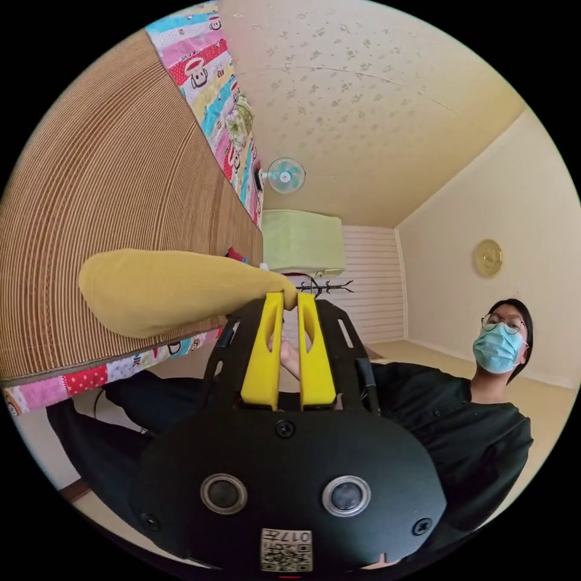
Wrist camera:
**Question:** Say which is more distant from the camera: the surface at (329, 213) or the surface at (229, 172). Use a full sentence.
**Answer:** Of the surface at (329, 213) and the surface at (229, 172), the more remote from the camera is the surface at (329, 213).

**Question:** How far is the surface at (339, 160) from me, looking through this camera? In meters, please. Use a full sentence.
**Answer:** In camera coordinates, the surface at (339, 160) has a depth of 1.51 m.

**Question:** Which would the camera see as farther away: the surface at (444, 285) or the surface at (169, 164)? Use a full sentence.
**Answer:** When the surface at (444, 285) and the surface at (169, 164) are compared by camera distance, the farther is the surface at (444, 285).

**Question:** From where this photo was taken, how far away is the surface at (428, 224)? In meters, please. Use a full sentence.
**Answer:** The surface at (428, 224) sits 2.08 m from the camera.

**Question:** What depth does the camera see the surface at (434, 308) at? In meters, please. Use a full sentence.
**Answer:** Measured from the camera, the surface at (434, 308) is 2.08 m away.

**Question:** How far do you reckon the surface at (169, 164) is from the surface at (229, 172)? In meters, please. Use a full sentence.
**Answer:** Going straight from the surface at (169, 164) to the surface at (229, 172) covers 0.59 m.

